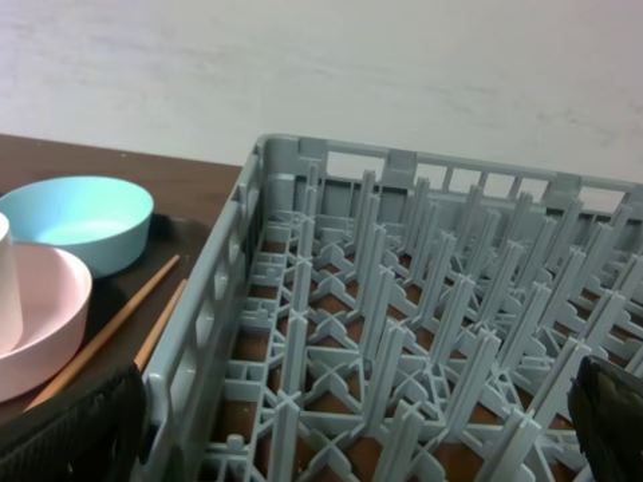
Say the depth of the chopsticks at 117,319. Tell me briefly.
Somewhere near 33.3cm.
How much extra depth does point 350,153 have over point 373,437? Tell me briefly.
That's about 15.8cm.
What depth would a depth sensor at the camera report for point 105,275? Tell me briefly.
37.0cm or so.
Estimate depth: point 640,209. Tell me briefly.
That's 43.9cm.
Roughly how far is the chopsticks at 117,319 from point 350,153 in the actual scene? Tell me briefly.
Around 24.8cm, point to point.
ok so point 62,147 and point 532,243, which one is further away from the camera in this shot
Tell me briefly.
Point 62,147 is further away.
